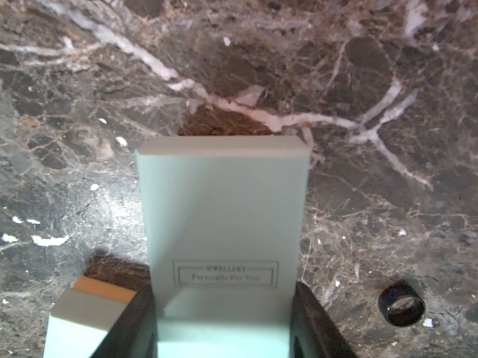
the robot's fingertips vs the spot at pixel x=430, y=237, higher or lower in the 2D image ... lower
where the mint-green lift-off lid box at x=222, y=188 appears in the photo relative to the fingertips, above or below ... above
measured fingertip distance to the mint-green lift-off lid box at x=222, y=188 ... 1.8 inches
